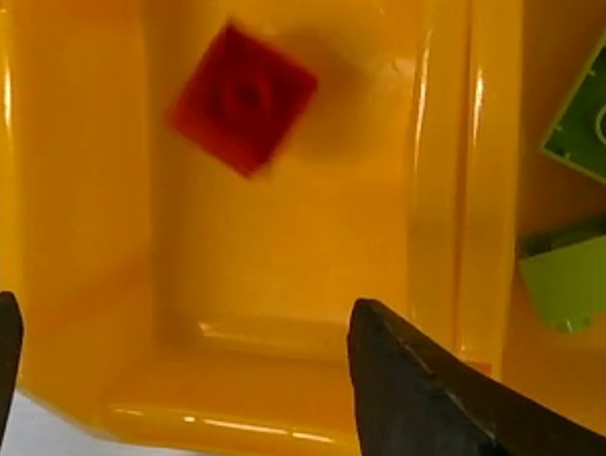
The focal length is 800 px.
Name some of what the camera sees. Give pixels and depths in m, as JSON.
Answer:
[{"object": "tray", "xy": [234, 404], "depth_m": 0.244}]

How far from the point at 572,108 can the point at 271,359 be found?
122mm

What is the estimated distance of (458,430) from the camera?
88mm

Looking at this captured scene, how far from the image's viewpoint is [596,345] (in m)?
0.245

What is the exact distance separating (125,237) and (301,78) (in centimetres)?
7.9

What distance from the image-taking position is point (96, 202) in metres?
0.234

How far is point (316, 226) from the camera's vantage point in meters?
0.259

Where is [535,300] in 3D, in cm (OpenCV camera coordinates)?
(6.0, 1.9, 21.8)

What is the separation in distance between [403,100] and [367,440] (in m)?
0.135

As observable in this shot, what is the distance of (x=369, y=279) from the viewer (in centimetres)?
25.8

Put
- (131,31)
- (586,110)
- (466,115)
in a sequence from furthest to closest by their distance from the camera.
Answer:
(131,31) > (586,110) > (466,115)

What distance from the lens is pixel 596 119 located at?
215mm

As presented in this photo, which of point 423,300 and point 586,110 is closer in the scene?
point 423,300

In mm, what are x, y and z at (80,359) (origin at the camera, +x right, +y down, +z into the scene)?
(-66, 39, 231)

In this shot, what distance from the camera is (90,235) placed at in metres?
0.231

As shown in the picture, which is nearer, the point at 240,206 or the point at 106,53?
the point at 106,53

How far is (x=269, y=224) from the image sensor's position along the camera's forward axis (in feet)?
0.862

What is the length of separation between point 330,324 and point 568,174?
8.6 centimetres
